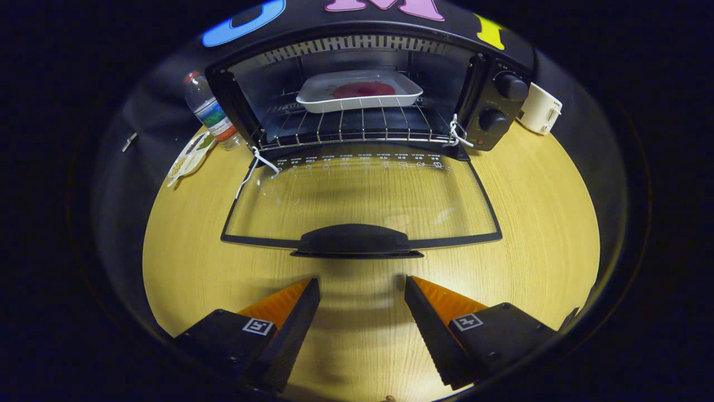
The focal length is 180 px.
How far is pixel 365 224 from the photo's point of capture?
0.584 feet

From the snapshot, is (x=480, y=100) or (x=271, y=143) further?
(x=271, y=143)

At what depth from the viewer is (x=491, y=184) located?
0.636 feet

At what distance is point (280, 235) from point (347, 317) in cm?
11.6

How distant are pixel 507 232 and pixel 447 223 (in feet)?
0.284

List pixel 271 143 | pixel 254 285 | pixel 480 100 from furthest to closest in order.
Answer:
pixel 271 143 > pixel 254 285 > pixel 480 100

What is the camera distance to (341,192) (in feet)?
0.648

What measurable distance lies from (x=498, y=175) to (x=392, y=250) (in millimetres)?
193

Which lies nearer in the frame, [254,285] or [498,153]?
[254,285]

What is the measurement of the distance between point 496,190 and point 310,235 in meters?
0.231

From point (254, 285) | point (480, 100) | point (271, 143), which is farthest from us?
point (271, 143)

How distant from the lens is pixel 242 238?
0.575ft

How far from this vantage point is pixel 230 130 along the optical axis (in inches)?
8.43

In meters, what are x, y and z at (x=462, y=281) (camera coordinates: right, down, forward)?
(0.098, 0.083, 0.147)

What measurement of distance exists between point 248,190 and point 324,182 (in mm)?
107

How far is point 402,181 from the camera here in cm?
20.0

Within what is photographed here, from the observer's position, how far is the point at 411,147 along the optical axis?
0.208 meters

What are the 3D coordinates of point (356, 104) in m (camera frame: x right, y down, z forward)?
(-0.007, -0.139, 0.181)

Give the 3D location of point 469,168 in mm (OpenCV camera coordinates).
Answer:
(139, -60, 204)

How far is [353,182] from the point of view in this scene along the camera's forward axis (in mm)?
201

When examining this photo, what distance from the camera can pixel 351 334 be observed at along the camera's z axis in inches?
5.16

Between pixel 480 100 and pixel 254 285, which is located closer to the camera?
pixel 480 100

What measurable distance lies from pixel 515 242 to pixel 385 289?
0.169 meters
